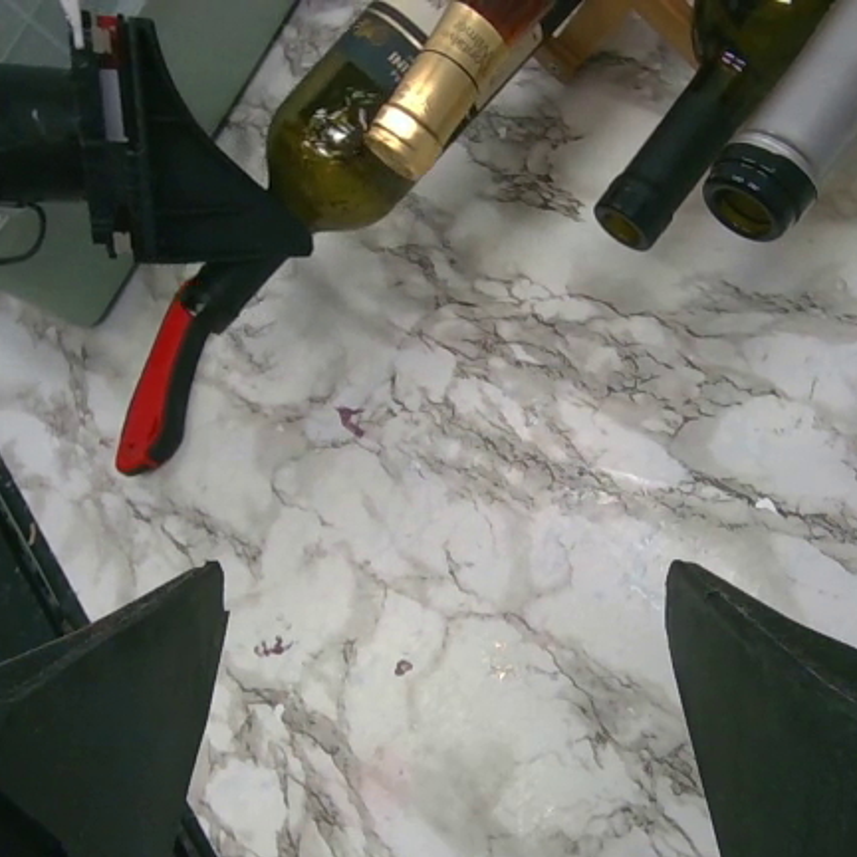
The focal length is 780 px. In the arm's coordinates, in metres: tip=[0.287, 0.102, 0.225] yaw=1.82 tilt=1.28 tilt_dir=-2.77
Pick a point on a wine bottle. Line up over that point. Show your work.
Wine bottle: at (463, 54)
Going straight down, the gripper lands at: (662, 700)
Gap right in the image ≈ -0.024 m
Gap up in the image ≈ 0.229 m
Image right, in the arm's axes = (cos(yaw), sin(yaw)) = (cos(1.82), sin(1.82)) = (-0.247, 0.969)
Image up, in the arm's axes = (-sin(yaw), cos(yaw)) = (-0.969, -0.247)
Move = gap right × image right + gap up × image up = -0.024 × (-0.247, 0.969) + 0.229 × (-0.969, -0.247) = (-0.216, -0.080) m
New position = tip + move = (0.287, 0.102) + (-0.216, -0.080) = (0.071, 0.022) m
Length of the move = √((-0.216)² + (-0.080)²) = 0.230 m
Already lined up (within 0.02 m)? 0.230 ≥ 0.02, so no
